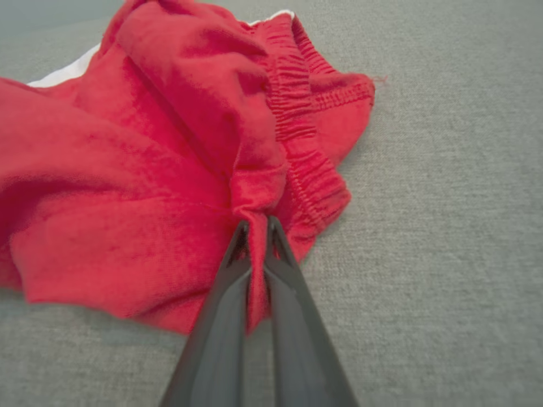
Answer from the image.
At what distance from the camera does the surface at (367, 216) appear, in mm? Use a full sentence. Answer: From the lens, the surface at (367, 216) is about 116 mm away.
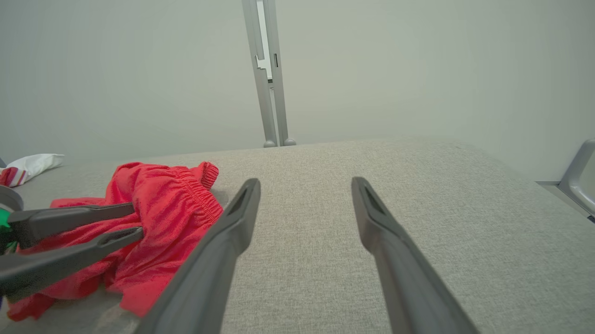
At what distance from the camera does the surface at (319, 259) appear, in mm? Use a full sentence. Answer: From the lens, the surface at (319, 259) is about 217 mm away.
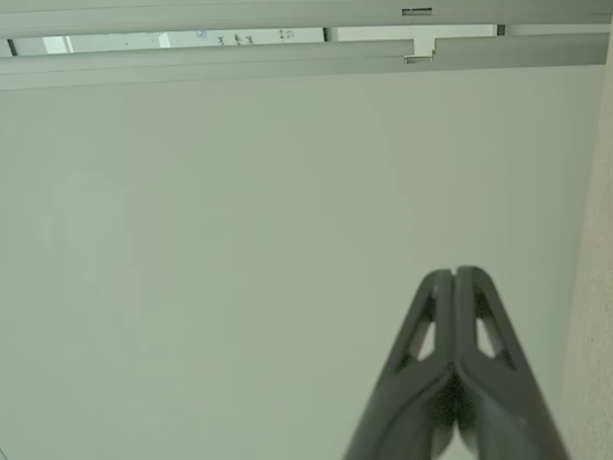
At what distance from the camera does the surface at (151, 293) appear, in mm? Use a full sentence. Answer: From the lens, the surface at (151, 293) is about 917 mm away.
